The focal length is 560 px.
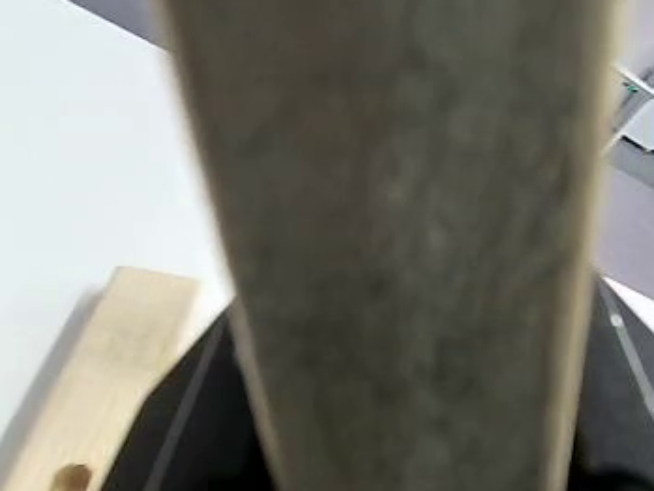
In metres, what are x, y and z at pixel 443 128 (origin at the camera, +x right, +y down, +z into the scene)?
(0.009, -0.009, 0.043)

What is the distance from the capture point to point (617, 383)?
0.059 meters

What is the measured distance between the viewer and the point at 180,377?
2.71 inches

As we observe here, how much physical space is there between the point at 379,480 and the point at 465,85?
0.130 ft

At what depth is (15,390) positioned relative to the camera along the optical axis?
23.2 centimetres

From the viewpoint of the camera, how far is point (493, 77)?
0.040 meters

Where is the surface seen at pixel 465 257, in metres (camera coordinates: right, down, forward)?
(0.012, 0.001, 0.048)

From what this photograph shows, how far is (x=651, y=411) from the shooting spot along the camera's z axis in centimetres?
5.7

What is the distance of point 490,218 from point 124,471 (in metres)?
0.045

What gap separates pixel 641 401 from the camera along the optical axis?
0.058 metres

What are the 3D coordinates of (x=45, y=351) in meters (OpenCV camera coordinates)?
(-0.114, 0.043, 0.249)

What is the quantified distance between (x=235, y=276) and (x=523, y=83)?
3.0cm

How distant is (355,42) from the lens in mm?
40

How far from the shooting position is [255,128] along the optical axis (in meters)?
0.044

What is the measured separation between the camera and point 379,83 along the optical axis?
41 mm
